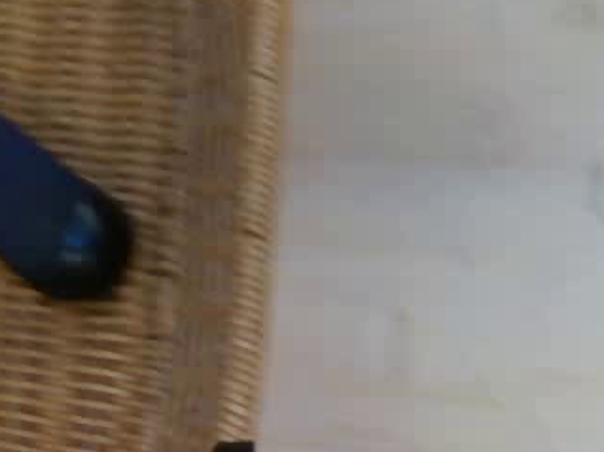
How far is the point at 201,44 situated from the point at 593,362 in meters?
0.173

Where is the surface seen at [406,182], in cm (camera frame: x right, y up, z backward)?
(3.6, 1.5, -39.3)

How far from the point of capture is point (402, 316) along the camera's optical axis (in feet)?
1.250

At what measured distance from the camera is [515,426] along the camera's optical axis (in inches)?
14.33

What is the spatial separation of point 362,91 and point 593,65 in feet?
0.257

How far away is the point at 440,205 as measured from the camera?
38.8cm

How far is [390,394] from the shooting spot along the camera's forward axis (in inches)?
14.77

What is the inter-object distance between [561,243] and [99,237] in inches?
5.91

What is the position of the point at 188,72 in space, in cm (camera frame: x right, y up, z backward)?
(-4.0, 5.4, -40.6)

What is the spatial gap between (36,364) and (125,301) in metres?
0.036

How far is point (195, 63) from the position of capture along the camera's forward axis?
0.407 metres

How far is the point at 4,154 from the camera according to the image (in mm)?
370

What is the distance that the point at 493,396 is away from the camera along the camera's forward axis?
0.368 metres

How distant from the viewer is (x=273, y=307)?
391mm

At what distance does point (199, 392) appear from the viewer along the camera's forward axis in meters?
0.364

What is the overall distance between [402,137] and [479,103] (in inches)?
1.13

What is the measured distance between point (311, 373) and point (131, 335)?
6.2 cm

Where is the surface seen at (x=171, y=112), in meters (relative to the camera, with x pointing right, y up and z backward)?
(-0.046, 0.040, -0.404)
